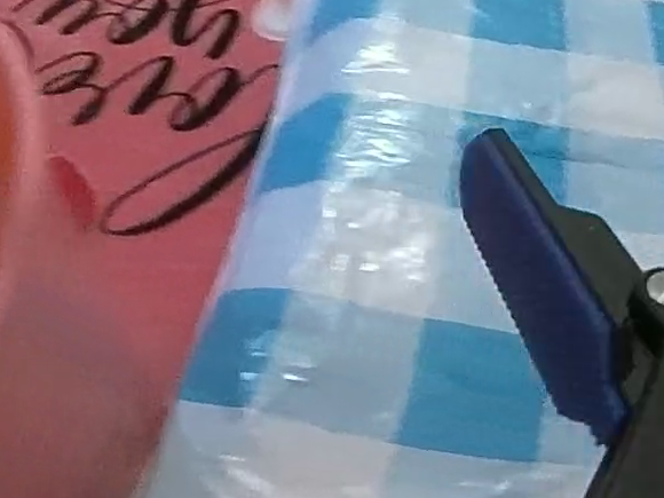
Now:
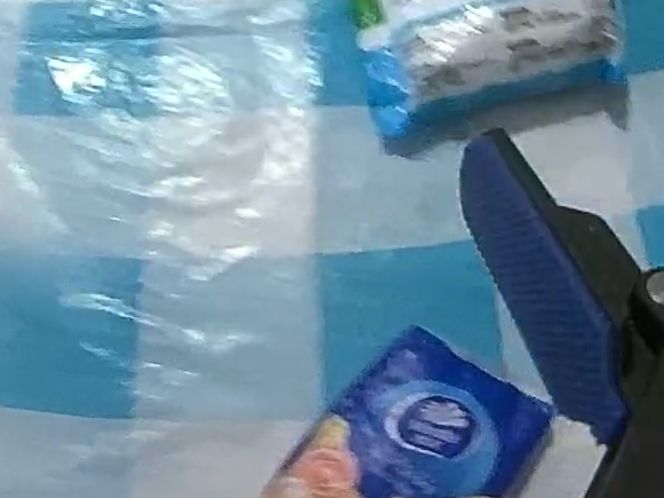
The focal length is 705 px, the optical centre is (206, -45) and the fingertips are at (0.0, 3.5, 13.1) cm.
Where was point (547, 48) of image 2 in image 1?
out of view
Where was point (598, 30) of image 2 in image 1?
out of view
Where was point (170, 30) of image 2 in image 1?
[572, 155]
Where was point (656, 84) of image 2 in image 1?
out of view
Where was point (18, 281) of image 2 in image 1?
[451, 345]
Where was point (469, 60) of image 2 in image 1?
out of view
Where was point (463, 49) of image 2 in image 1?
out of view
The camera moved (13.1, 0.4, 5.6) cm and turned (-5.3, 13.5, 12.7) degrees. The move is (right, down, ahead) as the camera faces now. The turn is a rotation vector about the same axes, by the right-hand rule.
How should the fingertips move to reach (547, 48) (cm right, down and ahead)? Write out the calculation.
Same point in image 1: out of view, so can't triangulate
Estimated depth ≈ 22.4 cm
Right of the camera ≈ 11.9 cm
Down from the camera ≈ 3.2 cm
From the fingertips = (right, down, depth) - fingertips = (11.9, 3.2, 22.4) - (0.0, 3.5, 13.1) = (11.9, -0.3, 9.3) cm
Would closing now pinch that exact spot? no
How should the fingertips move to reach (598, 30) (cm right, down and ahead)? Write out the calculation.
Same point in image 1: out of view, so can't triangulate
Estimated depth ≈ 22.3 cm
Right of the camera ≈ 14.0 cm
Down from the camera ≈ 2.7 cm
From the fingertips = (right, down, depth) - fingertips = (14.0, 2.7, 22.3) - (0.0, 3.5, 13.1) = (14.0, -0.8, 9.2) cm
Would closing now pinch that exact spot? no
